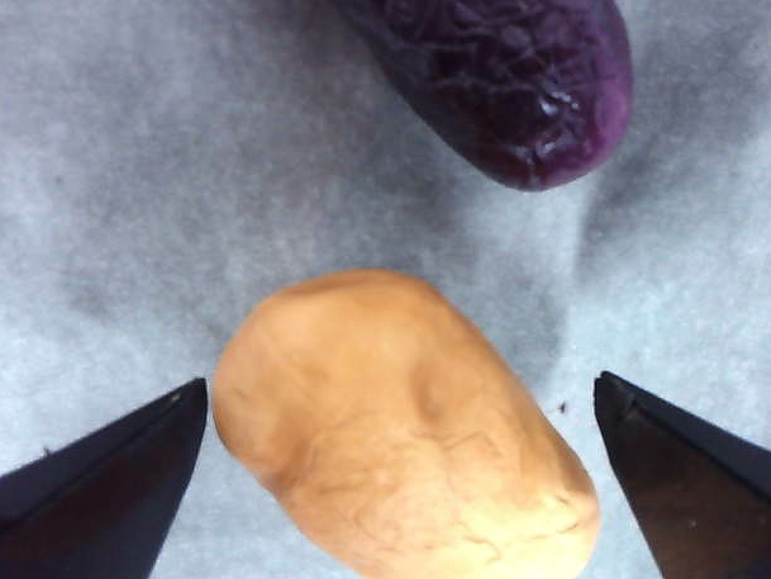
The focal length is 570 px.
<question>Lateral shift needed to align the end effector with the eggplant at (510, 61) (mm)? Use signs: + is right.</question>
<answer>+19</answer>
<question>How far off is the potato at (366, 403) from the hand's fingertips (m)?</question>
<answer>0.028</answer>
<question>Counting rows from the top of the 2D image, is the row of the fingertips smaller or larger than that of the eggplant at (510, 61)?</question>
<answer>larger</answer>
